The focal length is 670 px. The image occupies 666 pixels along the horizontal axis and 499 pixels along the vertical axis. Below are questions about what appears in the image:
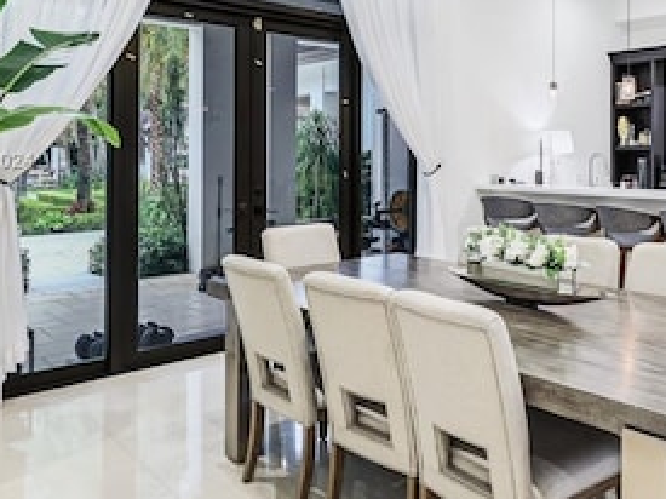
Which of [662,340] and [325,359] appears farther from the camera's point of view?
[325,359]

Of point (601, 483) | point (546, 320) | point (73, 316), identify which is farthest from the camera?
point (73, 316)

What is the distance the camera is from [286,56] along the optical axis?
515 centimetres

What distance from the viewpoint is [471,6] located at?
18.6ft

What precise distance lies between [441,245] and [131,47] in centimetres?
274

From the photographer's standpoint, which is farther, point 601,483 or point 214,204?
point 214,204

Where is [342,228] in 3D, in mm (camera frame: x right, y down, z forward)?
(119, -182, 5534)

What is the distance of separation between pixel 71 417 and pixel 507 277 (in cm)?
258

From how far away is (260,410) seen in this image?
10.4 feet

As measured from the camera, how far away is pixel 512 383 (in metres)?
1.79

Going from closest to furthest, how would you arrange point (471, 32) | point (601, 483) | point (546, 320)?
point (601, 483), point (546, 320), point (471, 32)

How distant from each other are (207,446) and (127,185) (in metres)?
1.85

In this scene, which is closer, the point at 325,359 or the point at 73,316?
the point at 325,359

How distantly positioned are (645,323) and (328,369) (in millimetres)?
1147

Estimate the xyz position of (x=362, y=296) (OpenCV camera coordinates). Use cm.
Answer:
(11, 14, 219)

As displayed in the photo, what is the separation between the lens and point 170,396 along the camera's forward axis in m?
4.33

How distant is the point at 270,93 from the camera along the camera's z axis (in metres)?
5.10

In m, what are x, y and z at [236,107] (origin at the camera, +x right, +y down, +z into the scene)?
(-0.64, -1.03, 4.97)

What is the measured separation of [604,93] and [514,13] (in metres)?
1.75

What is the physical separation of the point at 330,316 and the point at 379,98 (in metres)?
3.53

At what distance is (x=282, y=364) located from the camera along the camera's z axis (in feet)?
9.35

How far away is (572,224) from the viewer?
517 centimetres

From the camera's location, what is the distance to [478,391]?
6.08 ft
